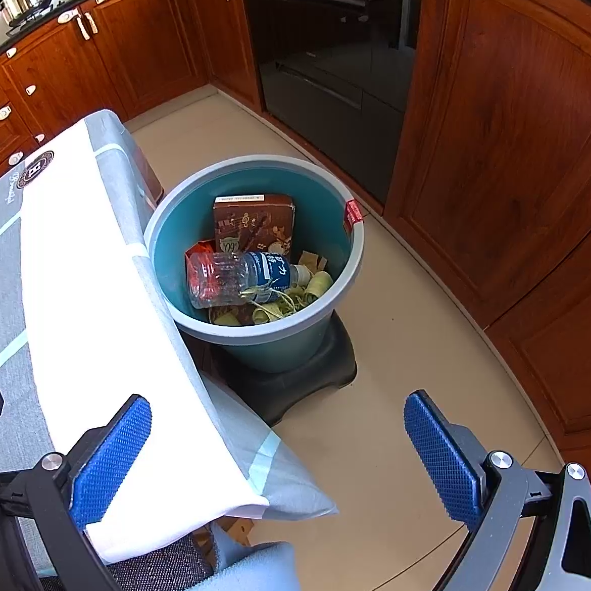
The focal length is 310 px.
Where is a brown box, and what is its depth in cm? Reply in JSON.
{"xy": [258, 222], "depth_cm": 38.9}
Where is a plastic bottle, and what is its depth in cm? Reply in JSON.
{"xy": [216, 277], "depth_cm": 37.4}
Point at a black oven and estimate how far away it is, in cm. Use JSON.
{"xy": [334, 48], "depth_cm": 46.3}
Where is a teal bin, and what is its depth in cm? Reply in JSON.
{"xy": [165, 251], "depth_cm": 34.7}
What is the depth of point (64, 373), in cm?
19.9
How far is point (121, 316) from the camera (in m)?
0.213
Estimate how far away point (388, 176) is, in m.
0.610
